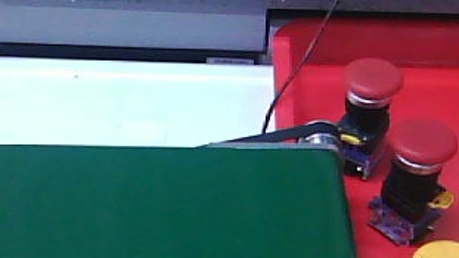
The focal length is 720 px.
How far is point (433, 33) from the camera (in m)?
0.567
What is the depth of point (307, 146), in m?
0.421
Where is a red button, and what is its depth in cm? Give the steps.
Position in the image: (374, 78)
Edges: (346, 78), (402, 78)
Size in pixels = 402 − 346 = 56 px
True size ≈ 3.4 cm
Distance from the camera = focal length × true size ÷ size in pixels = 720 × 3.4 ÷ 56 = 43.7 cm
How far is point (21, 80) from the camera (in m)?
0.586
